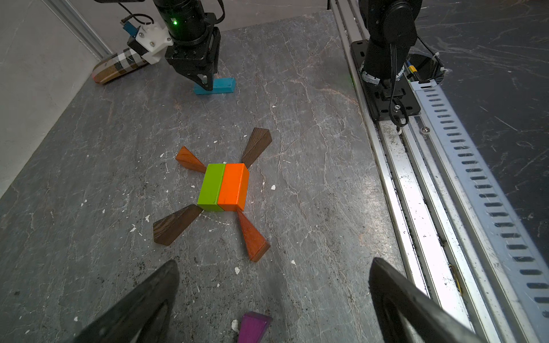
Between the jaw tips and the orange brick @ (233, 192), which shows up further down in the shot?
The jaw tips.

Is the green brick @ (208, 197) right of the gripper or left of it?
Left.

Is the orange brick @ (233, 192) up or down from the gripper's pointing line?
Down.

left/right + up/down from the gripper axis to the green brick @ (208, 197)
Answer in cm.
9.0 centimetres to the left, 7.1 centimetres down.

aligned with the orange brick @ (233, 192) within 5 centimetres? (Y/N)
N.

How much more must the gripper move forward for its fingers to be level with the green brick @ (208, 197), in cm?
15.5 centimetres.

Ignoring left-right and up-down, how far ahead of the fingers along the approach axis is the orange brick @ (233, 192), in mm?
156 millimetres.

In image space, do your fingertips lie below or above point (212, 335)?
Above.

